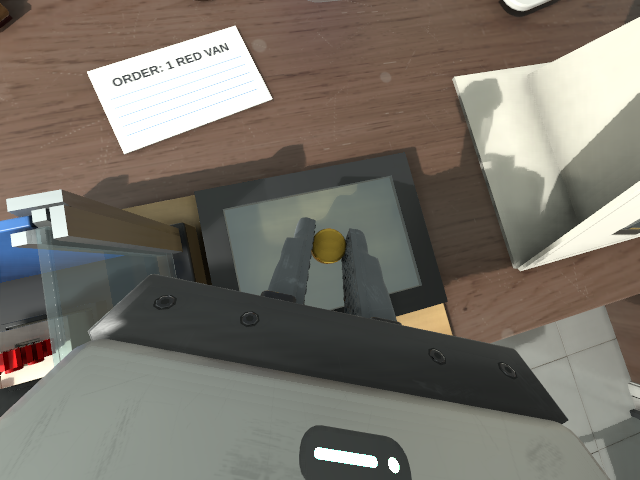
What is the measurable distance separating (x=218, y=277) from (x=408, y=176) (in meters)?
0.153

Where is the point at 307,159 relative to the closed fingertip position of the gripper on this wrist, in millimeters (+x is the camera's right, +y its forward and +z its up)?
(-17, 46, 67)

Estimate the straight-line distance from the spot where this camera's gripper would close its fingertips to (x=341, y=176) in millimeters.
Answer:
47

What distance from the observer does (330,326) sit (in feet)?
0.201

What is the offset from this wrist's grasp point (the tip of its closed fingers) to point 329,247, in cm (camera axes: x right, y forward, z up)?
(0.0, -1.3, -0.7)

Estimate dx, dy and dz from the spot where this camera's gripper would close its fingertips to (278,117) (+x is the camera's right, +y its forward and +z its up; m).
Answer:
(-0.042, 0.048, 0.105)

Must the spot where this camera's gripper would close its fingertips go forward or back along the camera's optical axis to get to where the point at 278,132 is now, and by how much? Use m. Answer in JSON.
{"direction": "forward", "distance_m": 0.046}

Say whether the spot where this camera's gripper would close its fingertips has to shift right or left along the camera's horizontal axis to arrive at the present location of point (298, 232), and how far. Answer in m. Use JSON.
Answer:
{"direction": "left", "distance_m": 0.018}

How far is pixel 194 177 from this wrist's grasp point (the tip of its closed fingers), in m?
0.123

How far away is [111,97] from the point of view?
0.604 ft

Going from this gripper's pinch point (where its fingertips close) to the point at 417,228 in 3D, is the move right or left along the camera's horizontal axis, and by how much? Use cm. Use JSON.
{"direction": "right", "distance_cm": 6.6}

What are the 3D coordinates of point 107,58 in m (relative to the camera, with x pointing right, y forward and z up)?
(-0.176, 0.190, 0.151)

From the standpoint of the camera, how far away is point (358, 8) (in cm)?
22.2

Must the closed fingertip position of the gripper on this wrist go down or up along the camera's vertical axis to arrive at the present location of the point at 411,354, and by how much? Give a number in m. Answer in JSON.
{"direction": "down", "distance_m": 0.032}

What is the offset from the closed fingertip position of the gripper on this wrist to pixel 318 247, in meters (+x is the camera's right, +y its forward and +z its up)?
(-0.007, -0.014, -0.007)

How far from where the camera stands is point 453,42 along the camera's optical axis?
0.230 m

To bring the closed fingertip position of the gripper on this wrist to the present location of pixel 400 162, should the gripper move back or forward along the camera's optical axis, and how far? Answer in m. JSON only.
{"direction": "forward", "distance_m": 0.020}

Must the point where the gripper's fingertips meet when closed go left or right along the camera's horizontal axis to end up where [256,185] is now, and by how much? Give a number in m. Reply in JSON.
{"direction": "left", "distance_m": 0.050}

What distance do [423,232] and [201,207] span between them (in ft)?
0.515

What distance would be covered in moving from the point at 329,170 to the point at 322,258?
0.223 ft
